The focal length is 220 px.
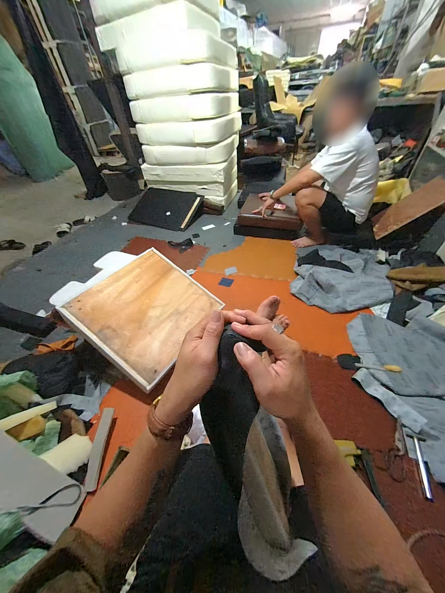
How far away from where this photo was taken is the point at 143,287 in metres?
1.058

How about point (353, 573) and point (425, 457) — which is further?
point (425, 457)

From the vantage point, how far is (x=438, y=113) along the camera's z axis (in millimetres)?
1492

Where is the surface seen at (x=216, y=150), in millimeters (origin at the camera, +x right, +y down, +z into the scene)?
(-54, -1299, 1919)

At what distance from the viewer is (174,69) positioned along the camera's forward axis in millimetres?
1656

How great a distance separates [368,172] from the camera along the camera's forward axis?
1.291 meters

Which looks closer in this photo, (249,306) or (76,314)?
(76,314)

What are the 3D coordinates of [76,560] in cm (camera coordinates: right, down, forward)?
(-15.9, 28.9, 23.6)

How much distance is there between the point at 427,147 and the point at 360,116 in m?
0.823

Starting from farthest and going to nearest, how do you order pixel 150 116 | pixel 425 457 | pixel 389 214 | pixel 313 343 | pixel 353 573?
pixel 150 116, pixel 389 214, pixel 313 343, pixel 425 457, pixel 353 573

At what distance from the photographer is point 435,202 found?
1.246m

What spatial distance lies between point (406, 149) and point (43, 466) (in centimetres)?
321.0

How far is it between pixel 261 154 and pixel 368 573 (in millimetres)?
2858

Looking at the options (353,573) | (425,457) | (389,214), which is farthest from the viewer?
(389,214)

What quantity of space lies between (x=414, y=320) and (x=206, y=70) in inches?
85.64

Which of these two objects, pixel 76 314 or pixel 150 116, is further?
pixel 150 116

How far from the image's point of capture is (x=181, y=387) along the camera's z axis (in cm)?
27.3

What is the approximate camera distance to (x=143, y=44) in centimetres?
164.3

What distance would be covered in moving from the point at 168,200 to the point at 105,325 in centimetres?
163.3

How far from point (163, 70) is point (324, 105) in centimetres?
125.7

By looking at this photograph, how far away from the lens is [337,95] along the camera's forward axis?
1342 mm

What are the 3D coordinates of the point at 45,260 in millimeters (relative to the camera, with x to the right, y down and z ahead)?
(-1366, -280, 1666)

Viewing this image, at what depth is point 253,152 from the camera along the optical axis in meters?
2.394
